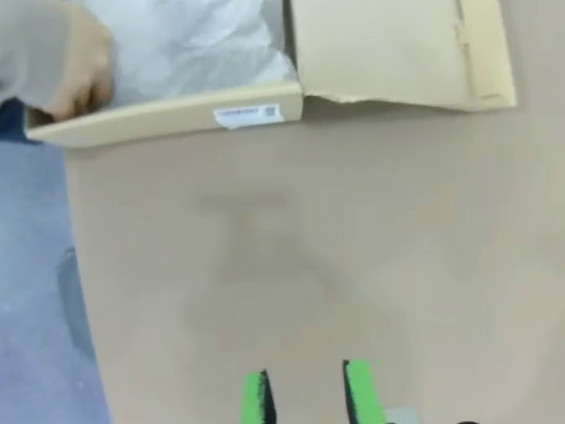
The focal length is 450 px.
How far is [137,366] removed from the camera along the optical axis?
431 mm

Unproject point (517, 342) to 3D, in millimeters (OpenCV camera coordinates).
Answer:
(257, 136, 428)

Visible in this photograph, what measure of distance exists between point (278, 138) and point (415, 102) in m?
0.14

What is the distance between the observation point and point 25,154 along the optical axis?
130.7 centimetres

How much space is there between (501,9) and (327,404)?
18.30 inches

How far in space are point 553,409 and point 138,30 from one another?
58.9cm

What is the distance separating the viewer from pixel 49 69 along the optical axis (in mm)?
285

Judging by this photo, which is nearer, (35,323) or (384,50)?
(384,50)

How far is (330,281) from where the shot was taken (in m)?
0.43

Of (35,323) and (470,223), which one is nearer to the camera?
(470,223)

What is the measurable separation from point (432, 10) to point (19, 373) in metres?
1.61

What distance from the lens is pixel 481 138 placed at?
16.64 inches

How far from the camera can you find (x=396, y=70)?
0.42 m

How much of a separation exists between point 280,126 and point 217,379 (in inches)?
10.21

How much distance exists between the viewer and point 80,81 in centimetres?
31.0

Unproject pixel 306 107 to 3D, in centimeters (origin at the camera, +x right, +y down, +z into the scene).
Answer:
(2.2, -10.0, 42.2)

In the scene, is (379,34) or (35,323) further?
(35,323)

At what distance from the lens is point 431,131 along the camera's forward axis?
423 millimetres

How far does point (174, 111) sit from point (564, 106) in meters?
0.40

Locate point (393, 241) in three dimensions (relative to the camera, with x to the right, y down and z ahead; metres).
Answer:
(0.107, 0.028, 0.426)

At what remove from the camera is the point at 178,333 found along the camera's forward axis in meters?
0.43
